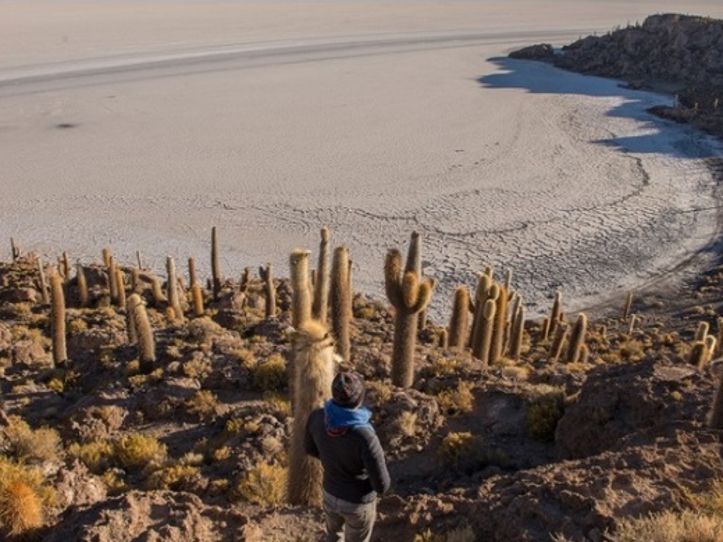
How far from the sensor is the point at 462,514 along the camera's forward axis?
580cm

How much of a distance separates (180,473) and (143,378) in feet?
10.6

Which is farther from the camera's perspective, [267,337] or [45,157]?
[45,157]

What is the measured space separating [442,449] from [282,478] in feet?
6.48

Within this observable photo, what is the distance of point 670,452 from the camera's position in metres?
6.44

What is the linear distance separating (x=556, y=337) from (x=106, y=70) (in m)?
49.7

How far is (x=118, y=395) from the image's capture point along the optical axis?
9.96 m

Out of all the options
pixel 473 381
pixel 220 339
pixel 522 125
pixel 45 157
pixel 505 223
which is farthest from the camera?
pixel 522 125

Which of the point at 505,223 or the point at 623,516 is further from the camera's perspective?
the point at 505,223

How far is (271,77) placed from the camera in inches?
2110

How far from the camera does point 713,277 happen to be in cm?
2264

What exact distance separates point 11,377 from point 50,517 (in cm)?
668

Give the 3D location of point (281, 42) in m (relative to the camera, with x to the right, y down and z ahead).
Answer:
(-7.88, -22.54, 70.53)

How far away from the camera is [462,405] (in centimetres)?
947

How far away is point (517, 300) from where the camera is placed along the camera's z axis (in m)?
15.3

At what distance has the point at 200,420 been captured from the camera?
9.48 m

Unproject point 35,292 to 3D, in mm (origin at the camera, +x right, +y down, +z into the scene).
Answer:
(-8630, 571, 18920)

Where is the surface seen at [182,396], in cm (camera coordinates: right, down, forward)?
(-248, 175, 993)

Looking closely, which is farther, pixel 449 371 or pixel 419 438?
pixel 449 371

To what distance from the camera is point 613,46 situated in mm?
57861

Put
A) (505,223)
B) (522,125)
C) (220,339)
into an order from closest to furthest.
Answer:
(220,339), (505,223), (522,125)

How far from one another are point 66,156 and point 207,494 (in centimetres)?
3124

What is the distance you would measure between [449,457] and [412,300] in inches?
90.4
